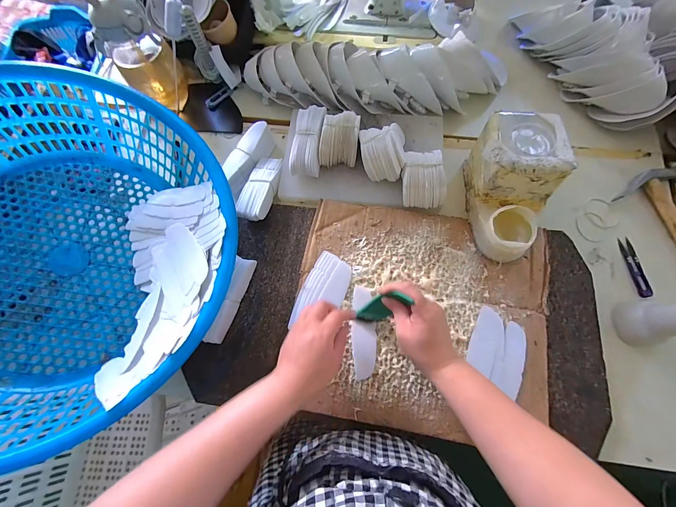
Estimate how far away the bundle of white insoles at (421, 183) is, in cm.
49.9
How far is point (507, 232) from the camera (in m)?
0.430
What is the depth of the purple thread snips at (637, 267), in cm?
48.2
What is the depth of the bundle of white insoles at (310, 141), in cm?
53.8
